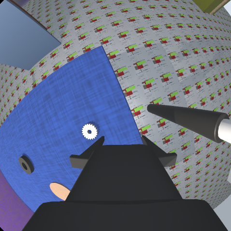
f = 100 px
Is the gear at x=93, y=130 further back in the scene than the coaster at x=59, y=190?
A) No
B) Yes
A) No
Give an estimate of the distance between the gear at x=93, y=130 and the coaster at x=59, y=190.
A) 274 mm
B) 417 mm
A) 274 mm
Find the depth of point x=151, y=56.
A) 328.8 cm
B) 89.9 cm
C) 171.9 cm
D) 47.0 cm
B) 89.9 cm
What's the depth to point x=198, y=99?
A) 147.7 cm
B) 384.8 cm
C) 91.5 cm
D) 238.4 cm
C) 91.5 cm
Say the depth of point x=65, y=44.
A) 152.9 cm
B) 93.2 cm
B) 93.2 cm
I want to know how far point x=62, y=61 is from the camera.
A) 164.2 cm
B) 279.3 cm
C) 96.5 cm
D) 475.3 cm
C) 96.5 cm
